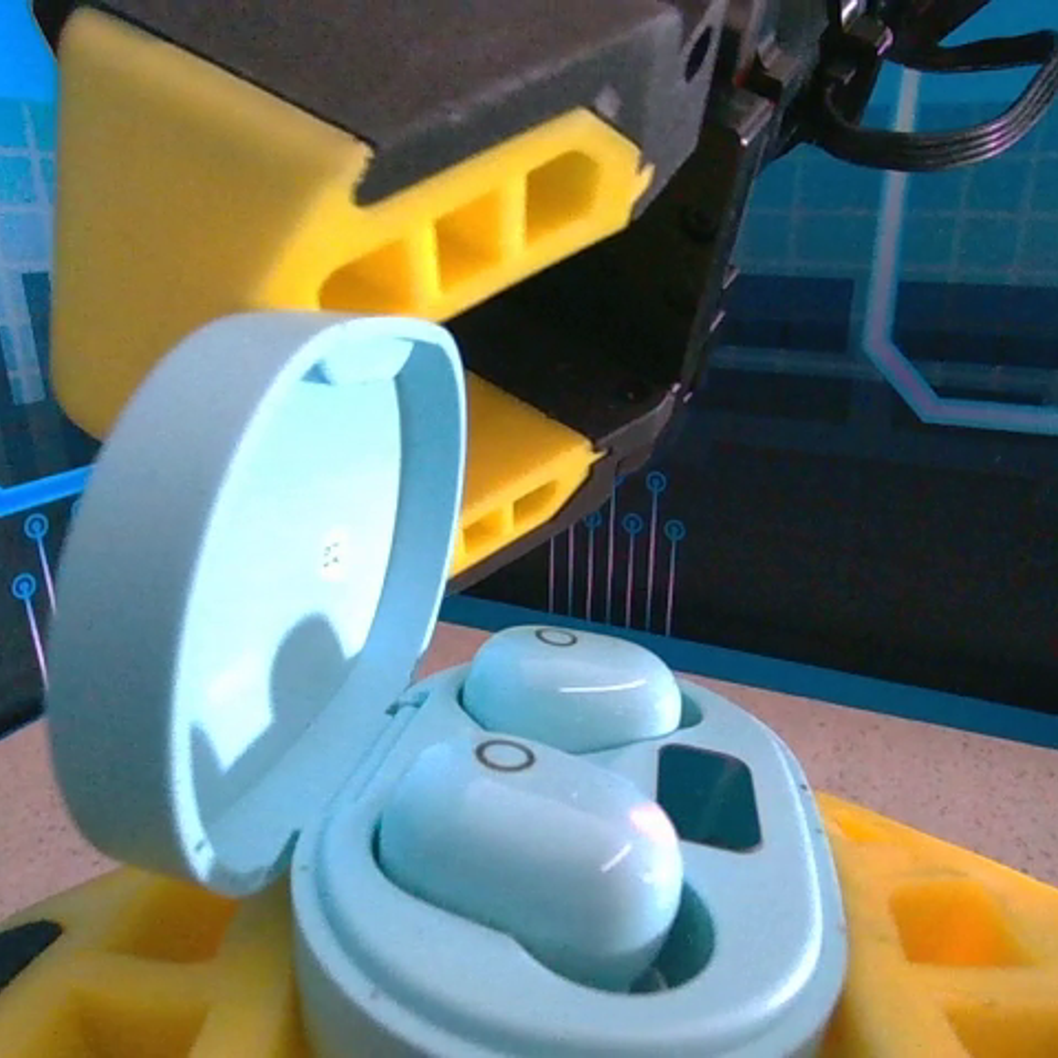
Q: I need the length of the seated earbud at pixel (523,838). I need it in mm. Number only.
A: 19
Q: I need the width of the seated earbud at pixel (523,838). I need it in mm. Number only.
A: 12
